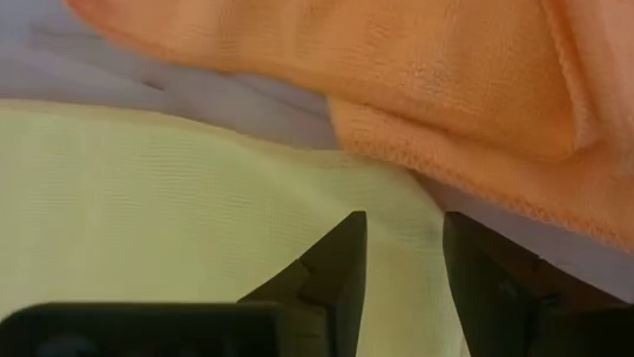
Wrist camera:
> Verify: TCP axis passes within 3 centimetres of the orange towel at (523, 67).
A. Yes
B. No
B
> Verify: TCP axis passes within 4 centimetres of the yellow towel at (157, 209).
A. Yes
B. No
B
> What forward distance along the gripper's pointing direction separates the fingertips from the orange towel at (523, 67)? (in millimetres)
12 millimetres
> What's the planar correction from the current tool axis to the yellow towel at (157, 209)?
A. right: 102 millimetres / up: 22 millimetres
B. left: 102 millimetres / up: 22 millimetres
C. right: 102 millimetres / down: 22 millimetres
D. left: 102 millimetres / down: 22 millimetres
D
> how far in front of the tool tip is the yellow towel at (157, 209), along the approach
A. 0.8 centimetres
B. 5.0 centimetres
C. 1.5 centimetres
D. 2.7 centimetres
B
